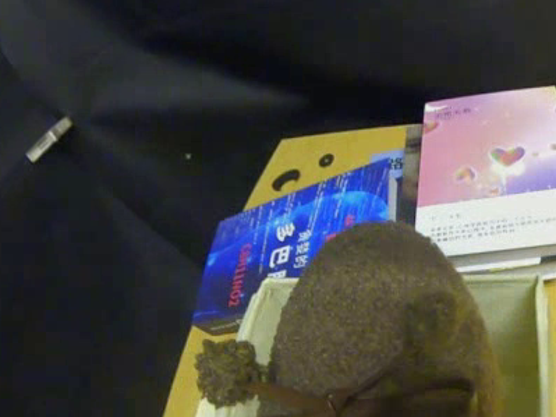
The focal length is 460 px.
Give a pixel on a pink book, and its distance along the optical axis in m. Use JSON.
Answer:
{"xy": [505, 169], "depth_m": 0.374}

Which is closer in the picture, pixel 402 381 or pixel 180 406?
pixel 402 381

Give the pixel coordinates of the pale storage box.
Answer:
(526, 329)

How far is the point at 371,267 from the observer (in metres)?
0.156

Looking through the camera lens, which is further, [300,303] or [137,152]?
[137,152]

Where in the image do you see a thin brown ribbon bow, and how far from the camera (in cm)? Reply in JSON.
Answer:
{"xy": [329, 406], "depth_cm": 12.2}

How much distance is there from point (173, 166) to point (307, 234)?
19.67 inches

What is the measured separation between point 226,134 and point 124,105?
213 millimetres

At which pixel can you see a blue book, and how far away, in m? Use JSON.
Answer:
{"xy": [289, 246], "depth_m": 0.504}

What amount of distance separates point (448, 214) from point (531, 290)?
15.2 centimetres

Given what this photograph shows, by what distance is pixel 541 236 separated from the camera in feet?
1.013

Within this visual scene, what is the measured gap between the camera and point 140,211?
92.1 centimetres

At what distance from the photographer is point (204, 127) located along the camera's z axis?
0.839 m

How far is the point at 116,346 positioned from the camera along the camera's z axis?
2.813ft

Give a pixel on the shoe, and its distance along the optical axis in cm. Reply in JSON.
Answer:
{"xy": [379, 357], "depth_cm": 12.9}

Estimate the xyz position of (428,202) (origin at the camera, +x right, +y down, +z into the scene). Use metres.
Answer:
(0.131, -0.006, 0.385)

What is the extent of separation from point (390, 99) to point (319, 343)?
0.598m

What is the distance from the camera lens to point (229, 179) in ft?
3.059

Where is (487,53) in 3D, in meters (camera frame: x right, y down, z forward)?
(0.262, -0.250, 0.546)

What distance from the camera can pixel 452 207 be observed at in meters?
0.371

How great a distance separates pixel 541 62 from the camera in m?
0.519
